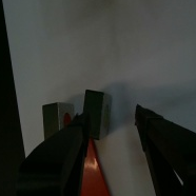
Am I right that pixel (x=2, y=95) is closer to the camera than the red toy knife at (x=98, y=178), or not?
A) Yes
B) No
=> B)
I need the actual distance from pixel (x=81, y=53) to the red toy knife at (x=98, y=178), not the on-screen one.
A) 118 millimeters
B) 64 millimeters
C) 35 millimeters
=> A)
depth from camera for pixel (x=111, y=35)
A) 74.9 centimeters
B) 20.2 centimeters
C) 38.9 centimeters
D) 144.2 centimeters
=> B)
